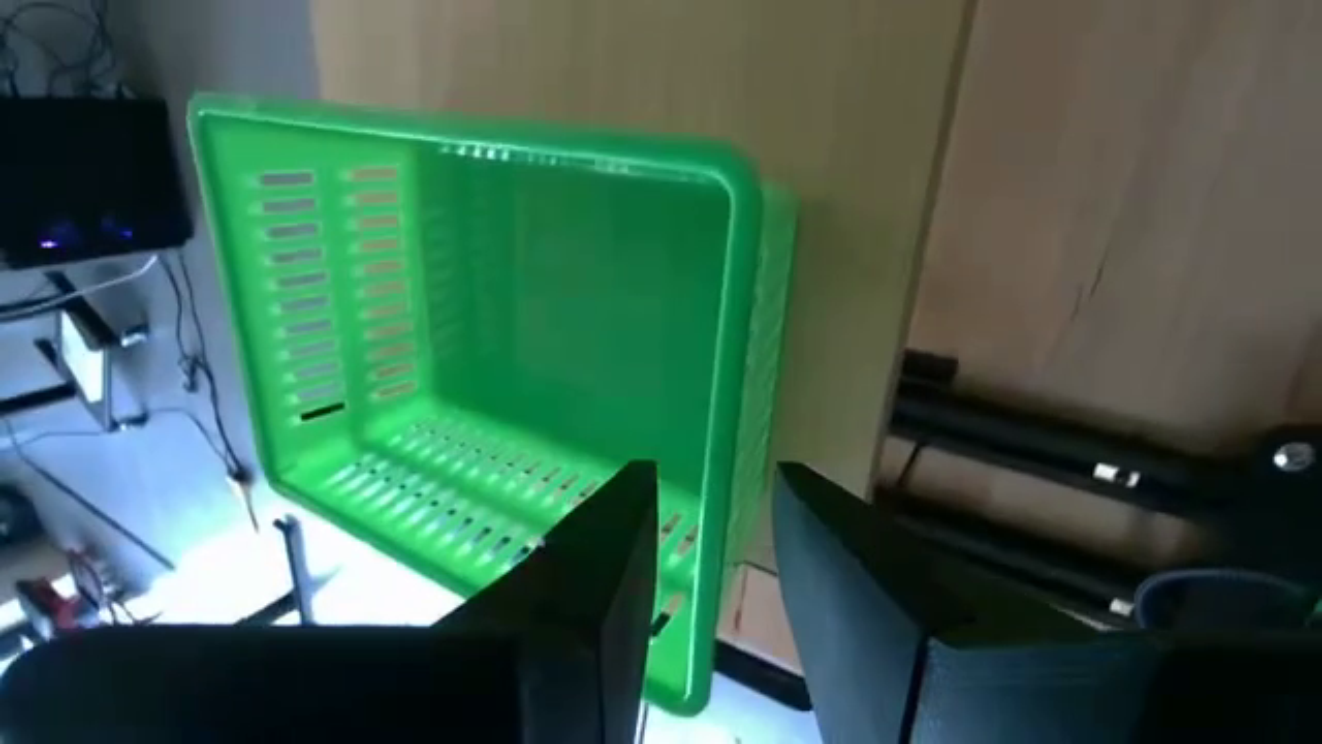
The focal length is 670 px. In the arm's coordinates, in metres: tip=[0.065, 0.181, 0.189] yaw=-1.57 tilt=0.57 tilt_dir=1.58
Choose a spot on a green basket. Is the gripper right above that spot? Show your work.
Green basket: pixel (496, 352)
Where the gripper would land: (846, 385)
Gap right in the image ~ -0.114 m
Gap up in the image ~ -0.010 m, ignoring height (the point only appears above the landing spot because of the viewpoint)
Image right, in the arm's axes = (cos(yaw), sin(yaw)) = (cos(-1.57), sin(-1.57)) = (0.001, -1.000)
Image up, in the arm's axes = (-sin(yaw), cos(yaw)) = (1.000, 0.001)
Move = gap right * image right + gap up * image up = -0.114 * (0.001, -1.000) + (-0.010) * (1.000, 0.001) = (-0.010, 0.114) m
Goal = tip + move = (0.065, 0.181) + (-0.010, 0.114) = (0.055, 0.295) m
Length of the move = sqrt((-0.010)**2 + 0.114**2) = 0.114 m
Lined up (within 0.02 m)? 0.114 >= 0.02, so no
